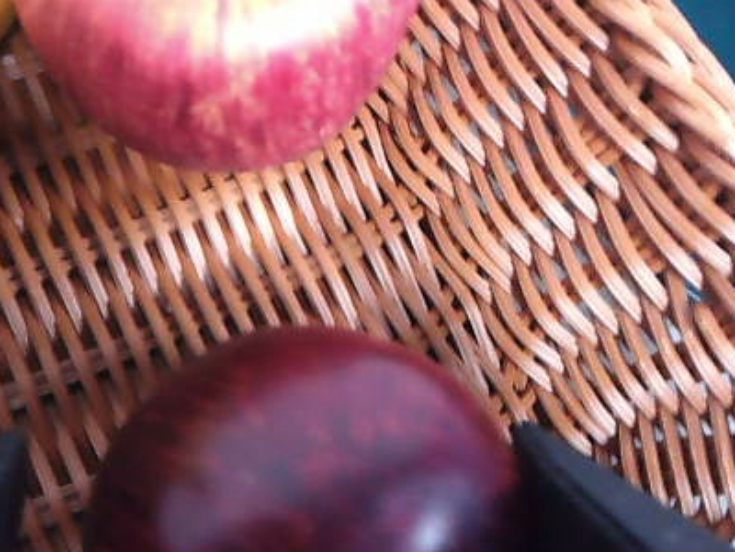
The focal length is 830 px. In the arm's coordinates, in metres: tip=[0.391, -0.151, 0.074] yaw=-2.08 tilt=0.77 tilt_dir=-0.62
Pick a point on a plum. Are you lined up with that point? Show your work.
Plum: at (305, 527)
Spot straight below the gripper: (279, 450)
Offset right in the image ~ 0.001 m
Offset up in the image ~ -0.013 m
Image right, in the arm's axes = (cos(yaw), sin(yaw)) = (cos(-2.08), sin(-2.08)) = (-0.487, -0.873)
Image up, in the arm's axes = (-sin(yaw), cos(yaw)) = (0.873, -0.487)
Move = offset right * image right + offset up * image up = 0.001 * (-0.487, -0.873) + (-0.013) * (0.873, -0.487) = (-0.012, 0.005) m
Goal = tip + move = (0.391, -0.151) + (-0.012, 0.005) = (0.379, -0.146) m
Distance to move = sqrt((-0.012)**2 + 0.005**2) = 0.013 m
Lined up (within 0.02 m)? 0.013 < 0.02, so yes
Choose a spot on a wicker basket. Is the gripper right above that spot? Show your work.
Wicker basket: at (627, 230)
Spot straight below the gripper: (279, 450)
Offset right in the image ~ 0.062 m
Offset up in the image ~ 0.038 m
Image right, in the arm's axes = (cos(yaw), sin(yaw)) = (cos(-2.08), sin(-2.08)) = (-0.487, -0.873)
Image up, in the arm's axes = (-sin(yaw), cos(yaw)) = (0.873, -0.487)
Move = offset right * image right + offset up * image up = 0.062 * (-0.487, -0.873) + 0.038 * (0.873, -0.487) = (0.003, -0.073) m
Goal = tip + move = (0.391, -0.151) + (0.003, -0.073) = (0.394, -0.224) m
Distance to move = sqrt(0.003**2 + (-0.073)**2) = 0.073 m
Lined up (within 0.02 m)? 0.073 >= 0.02, so no
